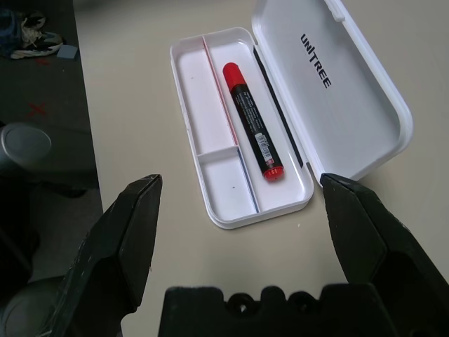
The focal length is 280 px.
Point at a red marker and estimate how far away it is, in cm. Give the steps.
Pixel: (252, 119)
Endpoints: (243, 125), (261, 118)
Apparent span = sqrt((261 - 243)**2 + (125 - 118)**2) = 19 px
True span ~ 1.7 cm
Depth = focal length * true span / apparent span = 280 * 1.7 / 19 = 25.1 cm
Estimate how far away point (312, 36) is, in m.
0.213
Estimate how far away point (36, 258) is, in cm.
92.9
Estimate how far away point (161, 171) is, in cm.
24.3
